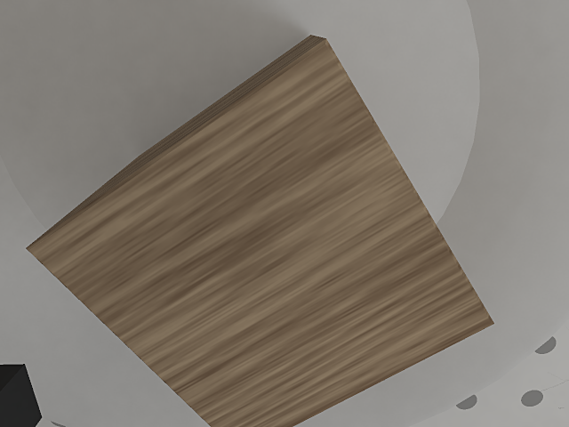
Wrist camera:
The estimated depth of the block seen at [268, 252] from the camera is 7.4 cm.
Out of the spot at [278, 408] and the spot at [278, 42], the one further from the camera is the spot at [278, 42].
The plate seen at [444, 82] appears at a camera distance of 11.9 cm.
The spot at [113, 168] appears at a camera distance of 13.0 cm.
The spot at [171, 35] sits 11.6 cm from the camera.
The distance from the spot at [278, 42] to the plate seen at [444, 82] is 4.7 cm.
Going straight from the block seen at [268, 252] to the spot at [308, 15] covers 7.1 cm.
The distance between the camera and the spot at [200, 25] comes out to 11.5 cm.
